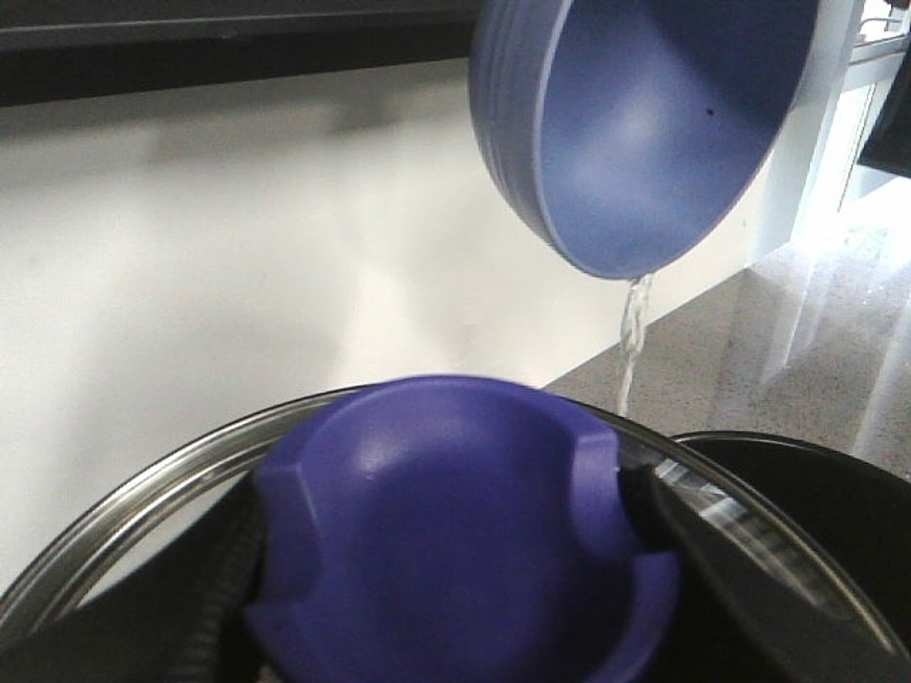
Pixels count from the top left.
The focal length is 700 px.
the light blue bowl at <628, 117> side relative to gripper (left/right) = right
Image up/down needed from the tool axis for the light blue bowl at <628, 117> = up
the light blue bowl at <628, 117> depth from viewpoint = 330 millimeters
